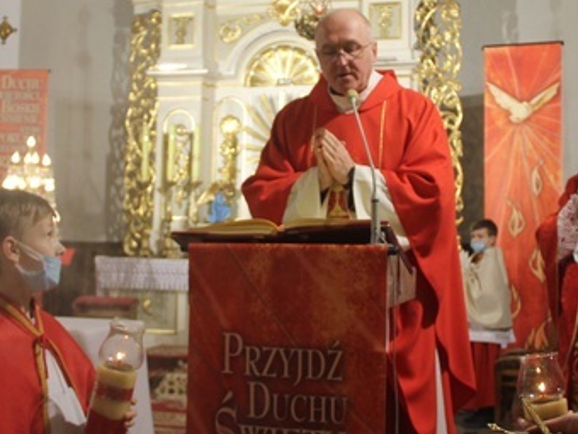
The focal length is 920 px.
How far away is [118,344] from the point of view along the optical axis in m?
2.36

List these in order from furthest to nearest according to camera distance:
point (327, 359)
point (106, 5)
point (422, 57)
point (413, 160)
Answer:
1. point (106, 5)
2. point (422, 57)
3. point (413, 160)
4. point (327, 359)

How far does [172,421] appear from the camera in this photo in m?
7.31

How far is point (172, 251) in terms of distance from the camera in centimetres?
1023

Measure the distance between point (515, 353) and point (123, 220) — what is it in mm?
5550

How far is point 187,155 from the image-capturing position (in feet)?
34.0

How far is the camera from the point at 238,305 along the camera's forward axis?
8.44 ft

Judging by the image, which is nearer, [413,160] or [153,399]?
[413,160]

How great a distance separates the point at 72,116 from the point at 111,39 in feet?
3.76

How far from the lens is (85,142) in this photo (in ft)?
38.0

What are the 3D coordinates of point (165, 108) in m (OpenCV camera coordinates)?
(-1.42, -1.25, 10.48)

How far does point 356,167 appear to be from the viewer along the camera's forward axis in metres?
3.03

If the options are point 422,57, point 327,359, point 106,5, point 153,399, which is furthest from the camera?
point 106,5

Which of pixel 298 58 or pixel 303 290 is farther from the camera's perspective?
pixel 298 58

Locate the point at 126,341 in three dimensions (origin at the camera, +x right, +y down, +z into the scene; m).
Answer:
(-0.42, 0.32, 2.38)

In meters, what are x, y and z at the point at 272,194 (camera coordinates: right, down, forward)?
(-0.06, -0.08, 3.34)

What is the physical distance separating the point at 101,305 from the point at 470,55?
5.23 meters

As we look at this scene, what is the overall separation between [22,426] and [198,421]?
475mm

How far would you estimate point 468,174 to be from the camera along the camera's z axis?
10.8 metres

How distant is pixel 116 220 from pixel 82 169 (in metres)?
0.77

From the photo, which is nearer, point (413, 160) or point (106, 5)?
point (413, 160)

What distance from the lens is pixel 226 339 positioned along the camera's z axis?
2581 mm

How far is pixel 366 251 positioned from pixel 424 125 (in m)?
1.13
